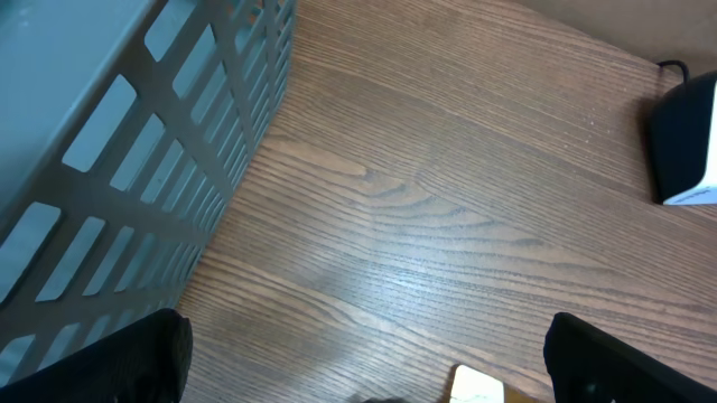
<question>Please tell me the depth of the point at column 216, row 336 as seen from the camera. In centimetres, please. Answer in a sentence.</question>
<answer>The point at column 216, row 336 appears at a camera distance of 29.8 cm.</answer>
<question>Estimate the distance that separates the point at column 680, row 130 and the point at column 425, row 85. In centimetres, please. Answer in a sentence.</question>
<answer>distance from the point at column 680, row 130 to the point at column 425, row 85 is roughly 25.1 cm</answer>
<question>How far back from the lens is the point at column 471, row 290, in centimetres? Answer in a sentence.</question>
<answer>In this image, the depth of the point at column 471, row 290 is roughly 33.6 cm.</answer>
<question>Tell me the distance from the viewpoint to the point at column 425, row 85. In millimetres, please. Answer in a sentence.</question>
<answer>The range from the camera to the point at column 425, row 85 is 375 mm.</answer>
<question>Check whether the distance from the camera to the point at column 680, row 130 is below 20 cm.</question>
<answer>No</answer>
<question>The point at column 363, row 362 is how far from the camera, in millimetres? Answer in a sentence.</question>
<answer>Seen from the camera, the point at column 363, row 362 lies at a depth of 310 mm.</answer>
